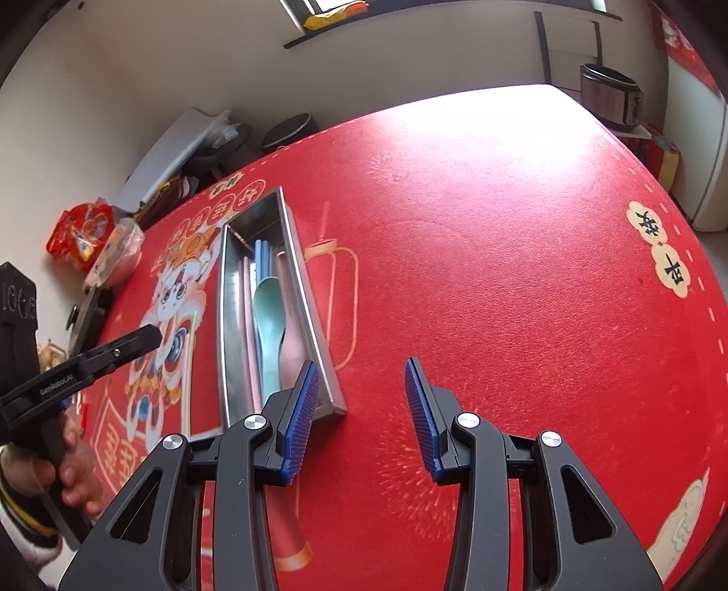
**Question:** Along the viewing direction, how far away is the spot at pixel (447,278)? Tell me briefly.
**Answer:** 8.7 inches, roughly.

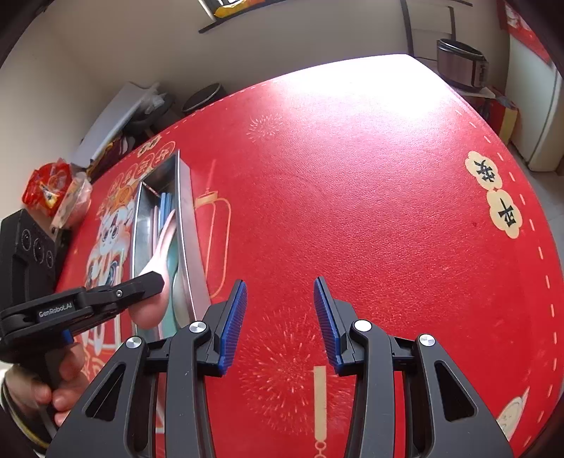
**Question:** Along the viewing direction, how far away is the spot at pixel (198,123)? Tell me briefly.
**Answer:** 16.4 inches, roughly.

